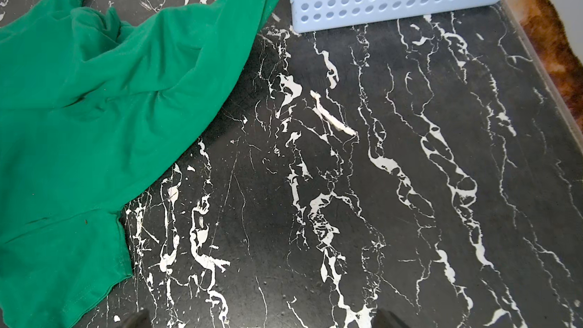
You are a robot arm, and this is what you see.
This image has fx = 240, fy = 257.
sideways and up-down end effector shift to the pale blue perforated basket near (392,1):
0.14 m right; 0.15 m up
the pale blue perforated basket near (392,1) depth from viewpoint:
0.27 m
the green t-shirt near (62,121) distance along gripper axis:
0.27 m
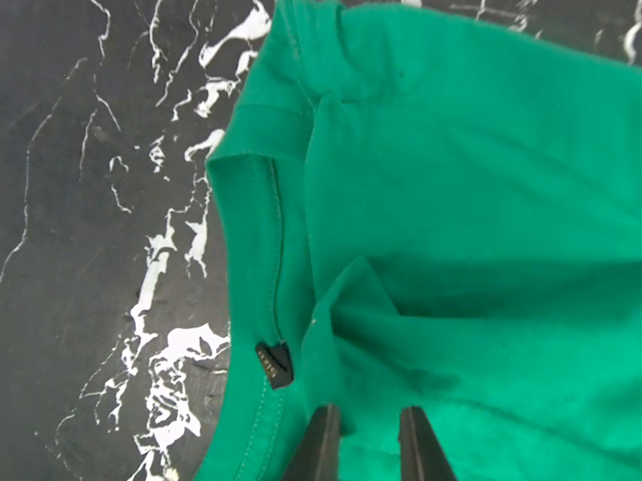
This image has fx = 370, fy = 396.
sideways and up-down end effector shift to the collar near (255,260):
0.05 m left; 0.01 m up
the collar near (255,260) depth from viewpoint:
0.15 m
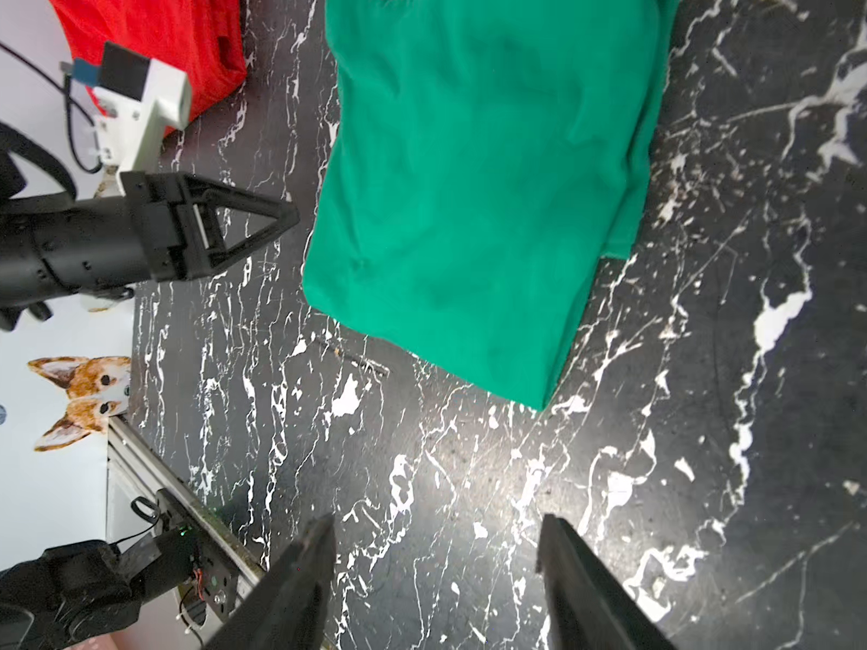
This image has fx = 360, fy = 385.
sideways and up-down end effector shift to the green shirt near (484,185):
0.03 m right; 0.06 m up
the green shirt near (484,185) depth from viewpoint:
0.22 m
